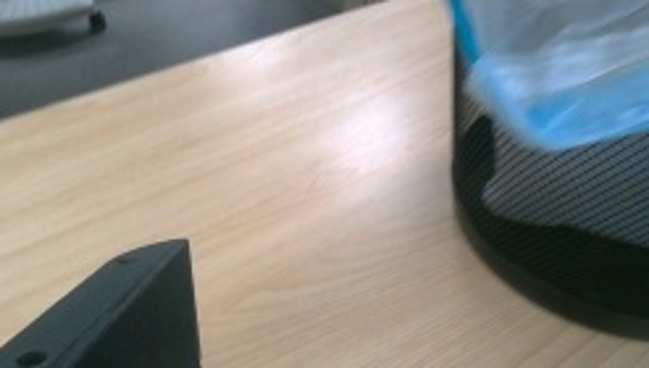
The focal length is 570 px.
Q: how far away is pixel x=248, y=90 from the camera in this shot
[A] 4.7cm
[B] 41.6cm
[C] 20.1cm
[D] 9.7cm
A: [B] 41.6cm
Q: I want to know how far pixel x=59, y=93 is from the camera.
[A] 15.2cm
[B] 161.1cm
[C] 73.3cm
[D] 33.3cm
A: [B] 161.1cm
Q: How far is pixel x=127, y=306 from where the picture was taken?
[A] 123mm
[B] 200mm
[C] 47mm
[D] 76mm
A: [D] 76mm
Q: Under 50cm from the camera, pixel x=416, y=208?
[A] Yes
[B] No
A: [A] Yes
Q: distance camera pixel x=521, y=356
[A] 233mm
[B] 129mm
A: [A] 233mm
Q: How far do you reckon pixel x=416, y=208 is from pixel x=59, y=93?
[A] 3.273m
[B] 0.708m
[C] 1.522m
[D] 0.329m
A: [C] 1.522m
